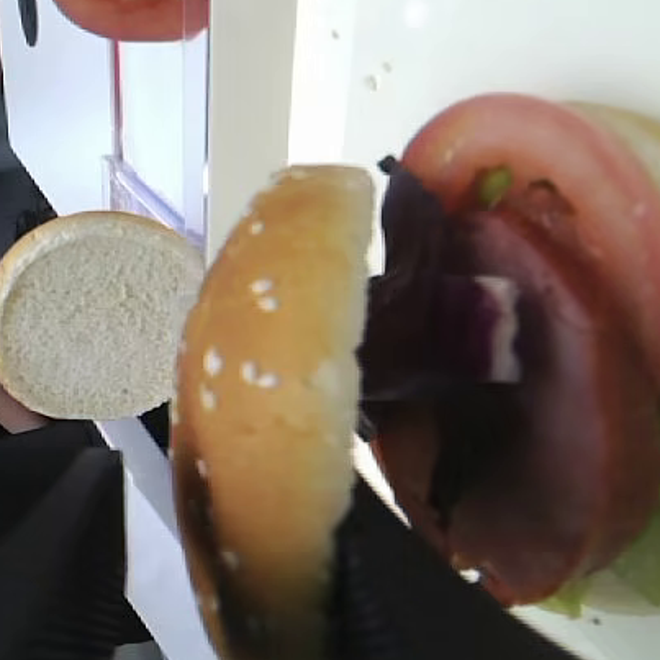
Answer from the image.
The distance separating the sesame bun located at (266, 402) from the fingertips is 1.5 in.
